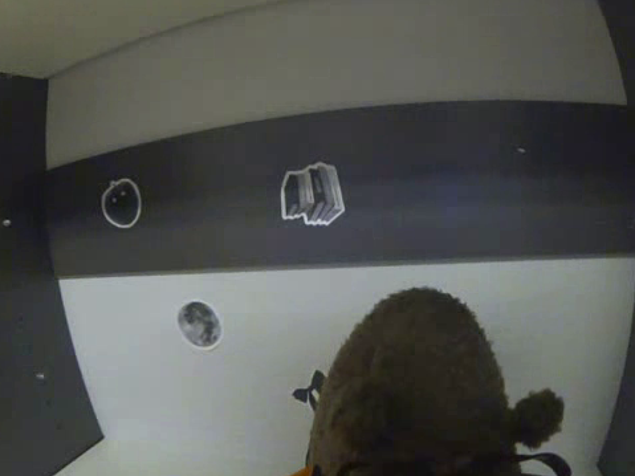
| the point at 615,235 depth (from camera) | 241 millimetres |
| viewer distance to the point at 255,59 | 299 millimetres |
| camera-to-point at 557,458 distance | 257 millimetres |
| the point at 77,365 z distance from camera | 367 millimetres |
| the point at 272,86 camera distance | 297 millimetres |
